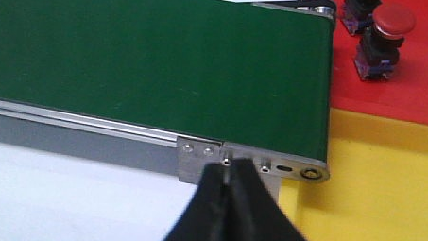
- what sideways move puts the gripper in line with the yellow tray at pixel 417,205? No need to be exact.
- 156 mm right
- Need the vertical delta between the gripper's pointing axis and the yellow tray at pixel 417,205 in tool coordinates. No need to be exact.
- 171 mm down
- If the end effector travels 130 mm straight along where it's pointed, does it stop short of the yellow tray at pixel 417,205?
- yep
